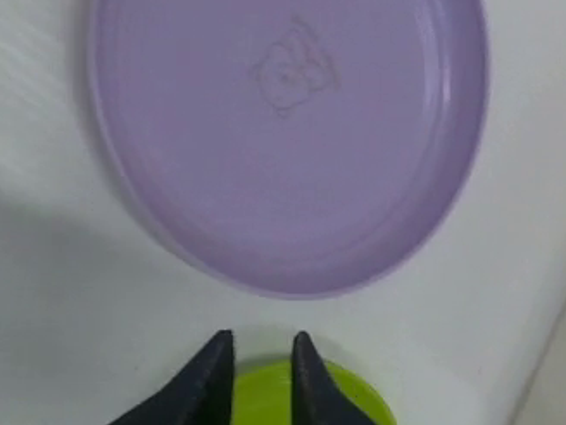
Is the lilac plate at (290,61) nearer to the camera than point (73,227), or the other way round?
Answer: Point (73,227)
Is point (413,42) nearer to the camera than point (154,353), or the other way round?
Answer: Point (154,353)
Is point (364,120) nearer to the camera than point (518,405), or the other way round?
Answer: Point (364,120)
